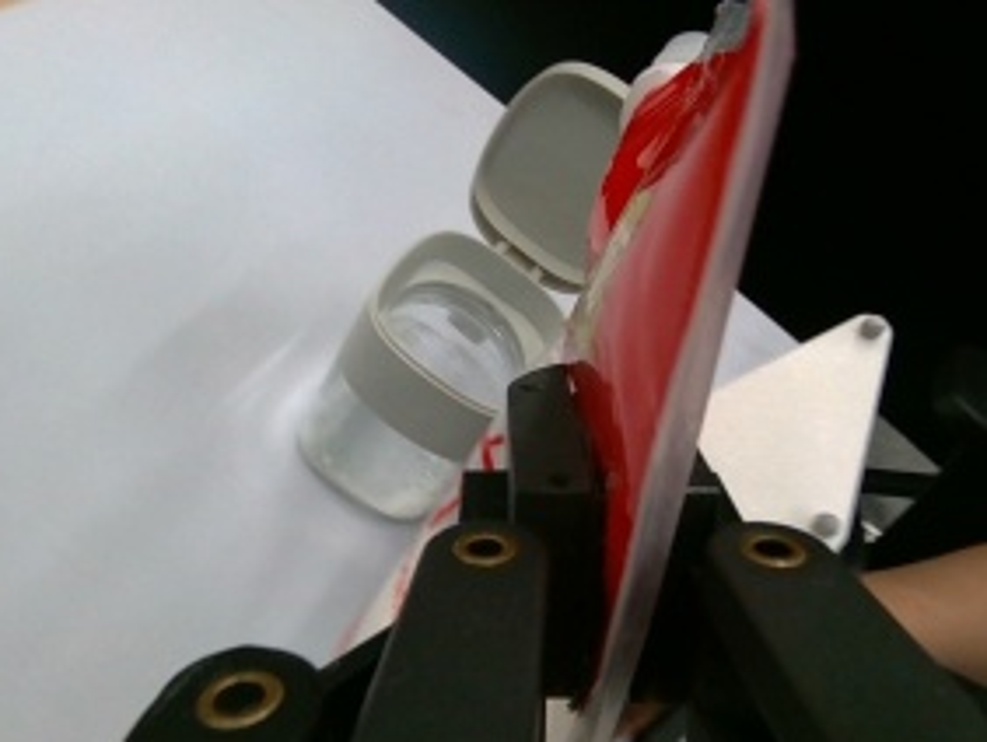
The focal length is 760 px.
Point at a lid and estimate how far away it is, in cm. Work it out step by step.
Location: (551, 141)
Edge pixels: (520, 265), (569, 64)
Span in the image = √((569 − 520)² + (265 − 64)²) = 207 px
Physical span ≈ 8.0 cm
Depth = focal length × physical span ÷ span in the image = 760 × 8.0 ÷ 207 = 29.4 cm
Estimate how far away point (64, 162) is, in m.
0.354
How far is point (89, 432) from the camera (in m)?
0.300
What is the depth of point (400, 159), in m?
0.462
